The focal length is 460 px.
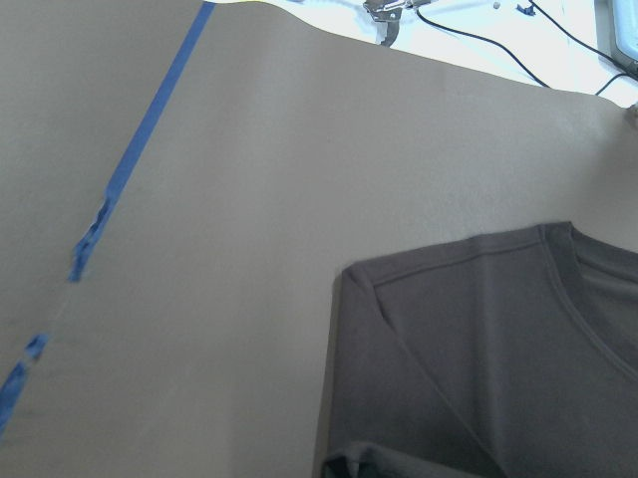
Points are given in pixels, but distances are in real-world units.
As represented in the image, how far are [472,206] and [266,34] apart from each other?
0.696ft

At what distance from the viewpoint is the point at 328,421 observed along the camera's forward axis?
0.780 feet

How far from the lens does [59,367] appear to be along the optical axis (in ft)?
0.753

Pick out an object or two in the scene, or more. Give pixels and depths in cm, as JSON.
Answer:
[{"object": "T-shirt", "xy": [478, 358], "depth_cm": 26.6}]

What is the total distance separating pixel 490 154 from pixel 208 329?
0.240 meters

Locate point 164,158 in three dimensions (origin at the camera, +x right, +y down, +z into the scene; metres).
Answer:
(-0.100, -0.054, 0.300)

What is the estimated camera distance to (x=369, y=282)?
0.280m

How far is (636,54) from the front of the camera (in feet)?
1.911

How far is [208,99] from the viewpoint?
0.330 meters

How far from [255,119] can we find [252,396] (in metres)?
0.190

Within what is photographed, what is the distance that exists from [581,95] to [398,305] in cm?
27.1

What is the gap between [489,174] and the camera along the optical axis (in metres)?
0.338

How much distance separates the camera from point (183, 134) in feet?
1.022

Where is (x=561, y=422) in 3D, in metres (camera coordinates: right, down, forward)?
(0.134, 0.100, 0.256)

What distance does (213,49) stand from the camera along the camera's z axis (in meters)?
0.355

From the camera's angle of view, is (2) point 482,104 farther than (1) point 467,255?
Yes

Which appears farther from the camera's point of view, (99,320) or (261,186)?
(261,186)
